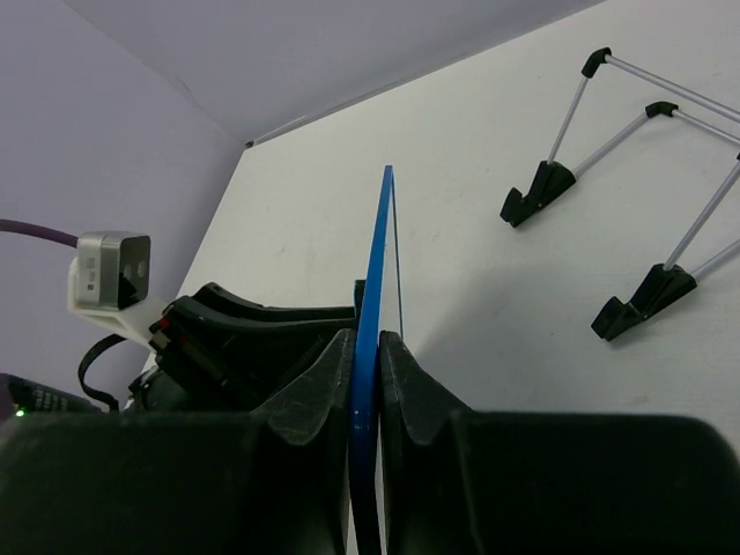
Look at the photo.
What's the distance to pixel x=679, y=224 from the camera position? About 13.6 inches
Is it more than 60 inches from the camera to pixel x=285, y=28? Nope
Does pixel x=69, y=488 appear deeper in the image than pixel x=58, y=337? Nope
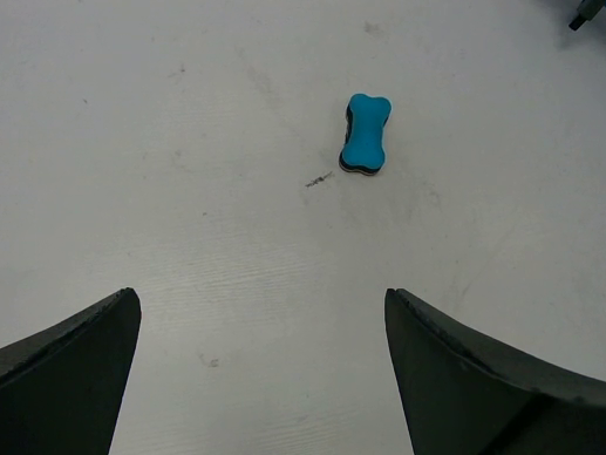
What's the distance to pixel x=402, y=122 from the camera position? About 17.7 inches
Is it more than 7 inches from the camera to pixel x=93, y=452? Nope
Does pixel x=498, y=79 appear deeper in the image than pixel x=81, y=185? Yep
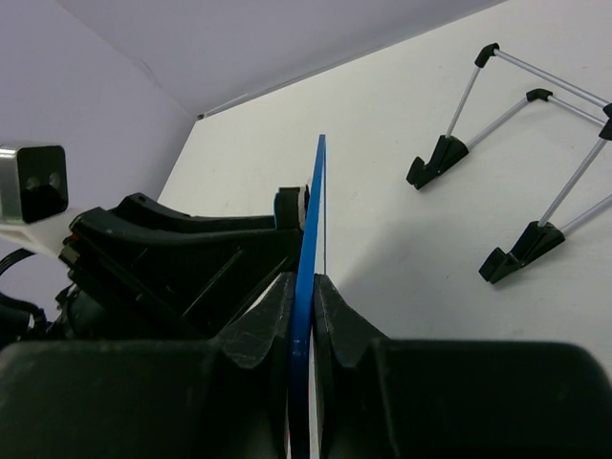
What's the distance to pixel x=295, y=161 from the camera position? About 24.8 inches
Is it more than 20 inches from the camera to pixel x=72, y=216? Nope
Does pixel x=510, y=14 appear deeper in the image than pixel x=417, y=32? Nope
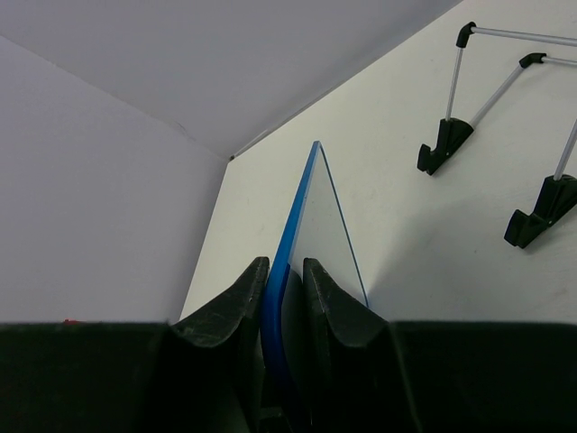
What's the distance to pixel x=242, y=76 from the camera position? About 31.8 inches
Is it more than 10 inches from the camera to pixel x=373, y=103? Yep
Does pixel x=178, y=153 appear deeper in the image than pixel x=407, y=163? Yep
